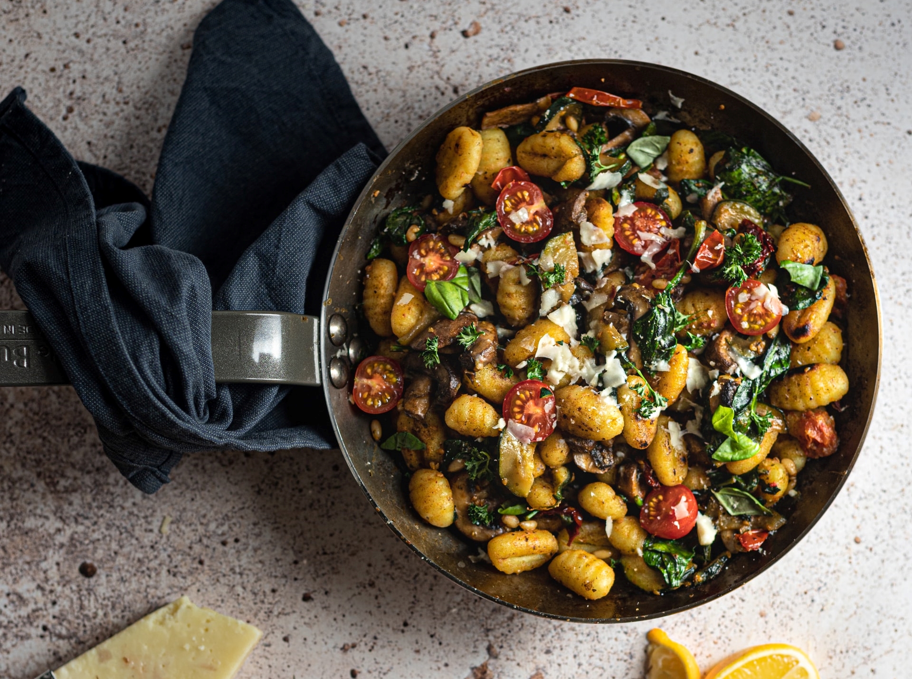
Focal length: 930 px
Prompt: Hey, how wide's the pan rim?
Response: 26.6 cm

Prompt: Measure longest side of the sliced mushroom @ (444, 331).
Response: 3.4 cm

Prompt: Can you measure the spinach leaf @ (659, 327) to the sliced mushroom @ (444, 331)?
Response: 10.0 cm

